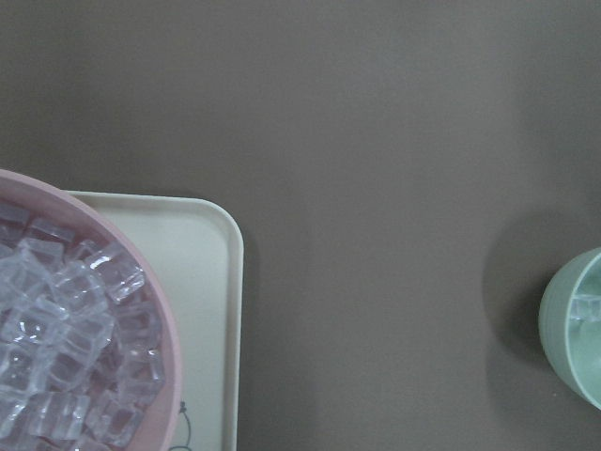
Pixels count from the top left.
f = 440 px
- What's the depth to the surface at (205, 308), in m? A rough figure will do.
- Looking through the camera, the surface at (205, 308) is about 0.31 meters away.
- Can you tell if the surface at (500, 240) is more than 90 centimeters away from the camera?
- Nope
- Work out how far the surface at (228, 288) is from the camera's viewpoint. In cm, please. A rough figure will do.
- The distance between the lens and the surface at (228, 288) is 31 centimeters.
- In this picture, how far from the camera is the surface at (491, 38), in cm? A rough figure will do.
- Seen from the camera, the surface at (491, 38) lies at a depth of 37 centimeters.
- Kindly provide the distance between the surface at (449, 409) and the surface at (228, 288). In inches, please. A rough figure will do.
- The real-world distance between the surface at (449, 409) and the surface at (228, 288) is approximately 8 inches.
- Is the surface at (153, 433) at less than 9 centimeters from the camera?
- Nope
